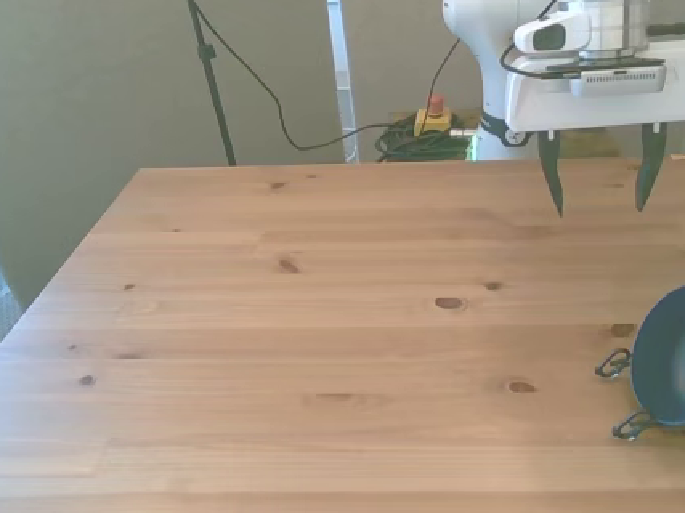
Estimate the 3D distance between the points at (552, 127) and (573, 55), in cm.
7.4
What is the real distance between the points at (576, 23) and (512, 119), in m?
0.111
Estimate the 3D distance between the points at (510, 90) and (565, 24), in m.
0.080
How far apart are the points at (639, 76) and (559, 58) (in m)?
0.085
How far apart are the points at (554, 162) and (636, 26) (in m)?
0.156
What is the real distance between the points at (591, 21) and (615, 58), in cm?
4.5
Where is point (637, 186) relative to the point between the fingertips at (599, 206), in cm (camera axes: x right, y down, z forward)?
3.8, -2.1, -1.2
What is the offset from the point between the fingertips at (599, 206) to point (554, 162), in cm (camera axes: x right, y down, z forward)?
-5.5, -4.5, -2.7
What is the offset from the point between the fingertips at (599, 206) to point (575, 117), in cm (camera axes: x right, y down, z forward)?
-3.9, -8.9, -5.2
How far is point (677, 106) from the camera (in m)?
0.630
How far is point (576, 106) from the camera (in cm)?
63.4
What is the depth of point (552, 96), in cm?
63.2
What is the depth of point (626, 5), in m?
0.575
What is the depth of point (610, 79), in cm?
62.6
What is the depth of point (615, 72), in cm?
62.3
